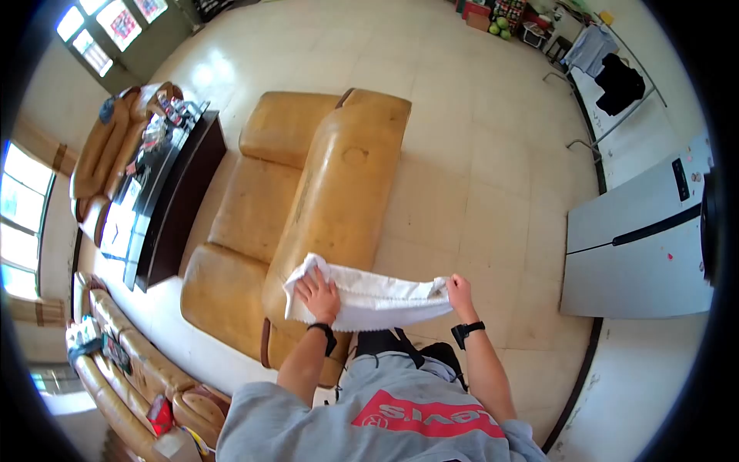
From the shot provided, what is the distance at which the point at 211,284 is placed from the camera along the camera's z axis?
1022 mm

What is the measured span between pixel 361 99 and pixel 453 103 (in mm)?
1308

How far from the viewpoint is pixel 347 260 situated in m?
0.744

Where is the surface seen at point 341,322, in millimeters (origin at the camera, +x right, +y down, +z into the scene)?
(-62, 303, 713)

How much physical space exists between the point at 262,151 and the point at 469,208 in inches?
57.12

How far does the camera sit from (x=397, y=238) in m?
1.641

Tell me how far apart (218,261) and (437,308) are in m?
1.073

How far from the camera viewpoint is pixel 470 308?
0.533 m

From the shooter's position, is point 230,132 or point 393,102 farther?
point 230,132

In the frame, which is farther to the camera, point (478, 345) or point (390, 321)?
point (390, 321)

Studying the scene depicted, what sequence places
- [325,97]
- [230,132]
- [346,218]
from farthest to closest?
1. [230,132]
2. [325,97]
3. [346,218]

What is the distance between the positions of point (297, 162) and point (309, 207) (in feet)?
1.801

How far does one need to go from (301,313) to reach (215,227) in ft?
2.956

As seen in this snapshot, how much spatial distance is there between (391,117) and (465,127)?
1.306m

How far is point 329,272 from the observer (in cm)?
72.7

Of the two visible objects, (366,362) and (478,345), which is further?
(366,362)

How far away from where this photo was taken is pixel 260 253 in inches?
47.79

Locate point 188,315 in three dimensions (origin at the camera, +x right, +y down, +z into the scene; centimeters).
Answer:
(-101.6, 51.8, 104.6)

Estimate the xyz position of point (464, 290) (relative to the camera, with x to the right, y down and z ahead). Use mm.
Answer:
(270, 162, 559)

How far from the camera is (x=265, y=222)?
1224mm

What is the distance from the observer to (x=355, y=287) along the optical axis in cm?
72.2

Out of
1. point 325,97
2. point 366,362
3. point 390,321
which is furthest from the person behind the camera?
point 325,97

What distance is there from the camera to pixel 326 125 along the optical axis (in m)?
0.920
